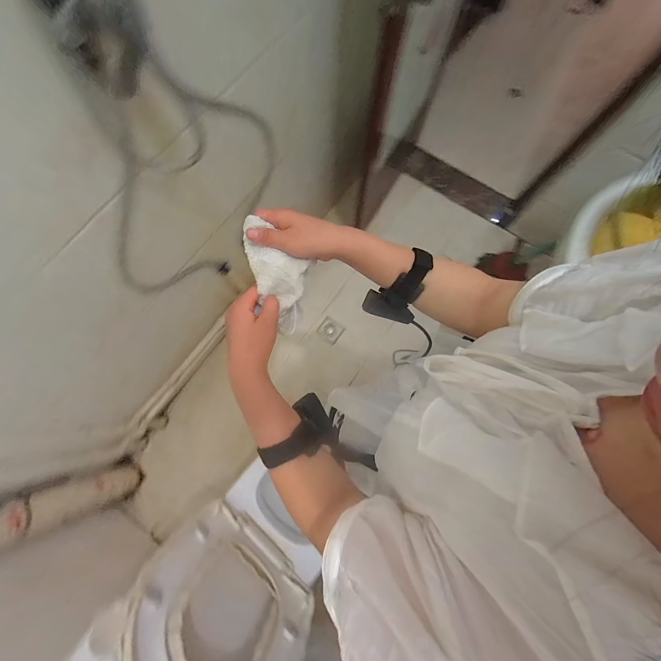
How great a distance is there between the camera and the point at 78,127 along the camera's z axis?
19.07 inches

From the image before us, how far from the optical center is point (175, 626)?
21.79 inches

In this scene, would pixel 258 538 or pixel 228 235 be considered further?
pixel 228 235

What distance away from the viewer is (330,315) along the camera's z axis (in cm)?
149.8

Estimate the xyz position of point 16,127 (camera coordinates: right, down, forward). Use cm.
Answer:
(-47.7, -30.8, 45.3)

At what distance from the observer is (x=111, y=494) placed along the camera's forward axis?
1213 millimetres

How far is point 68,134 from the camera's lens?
487 millimetres

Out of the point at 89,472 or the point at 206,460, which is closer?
the point at 89,472

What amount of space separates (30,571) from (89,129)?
3.871 feet

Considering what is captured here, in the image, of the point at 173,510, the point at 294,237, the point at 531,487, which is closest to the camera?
the point at 531,487

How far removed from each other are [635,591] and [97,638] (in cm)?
73.0

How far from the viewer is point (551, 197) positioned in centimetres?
131.1

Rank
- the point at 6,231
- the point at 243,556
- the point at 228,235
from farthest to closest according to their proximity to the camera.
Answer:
the point at 228,235 > the point at 243,556 > the point at 6,231

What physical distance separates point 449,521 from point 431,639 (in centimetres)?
5.6

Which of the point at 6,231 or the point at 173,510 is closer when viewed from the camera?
the point at 6,231

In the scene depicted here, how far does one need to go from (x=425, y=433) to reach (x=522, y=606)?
0.100 meters

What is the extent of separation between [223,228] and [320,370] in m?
0.864

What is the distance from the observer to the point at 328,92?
1.102 metres

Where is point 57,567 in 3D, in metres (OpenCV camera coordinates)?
(-0.823, 0.716, 0.901)

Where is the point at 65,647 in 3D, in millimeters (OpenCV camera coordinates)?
(-693, 829, 779)

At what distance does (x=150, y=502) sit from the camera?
1294 millimetres

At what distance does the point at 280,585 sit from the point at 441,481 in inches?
33.43

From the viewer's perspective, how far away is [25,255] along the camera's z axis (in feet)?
1.743
